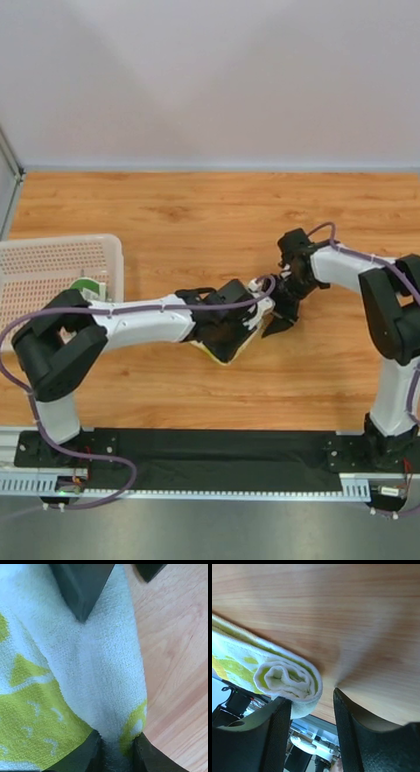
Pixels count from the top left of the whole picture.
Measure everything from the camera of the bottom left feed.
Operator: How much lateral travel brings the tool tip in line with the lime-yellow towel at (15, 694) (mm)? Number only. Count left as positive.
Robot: 57
